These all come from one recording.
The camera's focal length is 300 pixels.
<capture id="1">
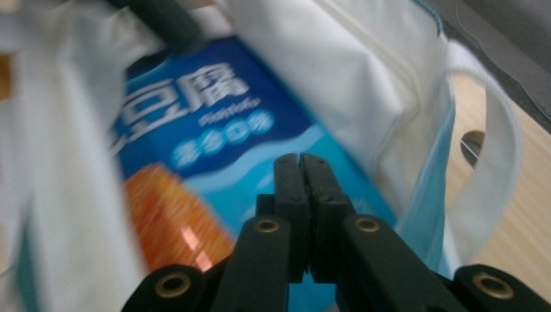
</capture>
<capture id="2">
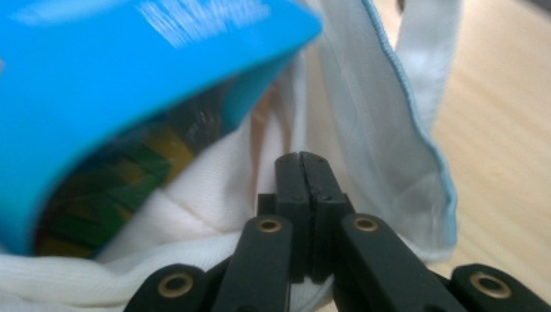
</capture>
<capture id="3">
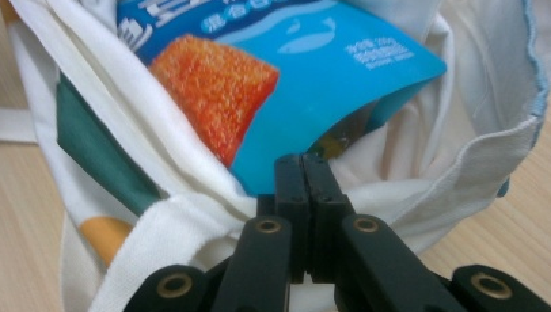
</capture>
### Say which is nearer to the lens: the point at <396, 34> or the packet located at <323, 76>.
the packet located at <323, 76>

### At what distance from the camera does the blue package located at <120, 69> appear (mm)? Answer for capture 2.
about 70 mm

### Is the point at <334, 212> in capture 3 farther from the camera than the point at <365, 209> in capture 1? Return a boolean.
false

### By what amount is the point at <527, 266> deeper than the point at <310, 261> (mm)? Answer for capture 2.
about 88 mm

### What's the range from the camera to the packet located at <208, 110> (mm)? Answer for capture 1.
about 179 mm

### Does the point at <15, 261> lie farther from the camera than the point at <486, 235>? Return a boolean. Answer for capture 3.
false

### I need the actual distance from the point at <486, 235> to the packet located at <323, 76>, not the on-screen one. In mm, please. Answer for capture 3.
about 169 mm

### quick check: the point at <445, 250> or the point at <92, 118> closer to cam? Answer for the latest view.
the point at <92, 118>

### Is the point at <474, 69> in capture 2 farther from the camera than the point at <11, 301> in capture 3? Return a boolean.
true

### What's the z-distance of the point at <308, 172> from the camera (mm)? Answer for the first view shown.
about 91 mm

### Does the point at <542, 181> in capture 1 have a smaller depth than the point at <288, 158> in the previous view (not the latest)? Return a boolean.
false

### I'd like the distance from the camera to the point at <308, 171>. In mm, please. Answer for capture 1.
about 92 mm

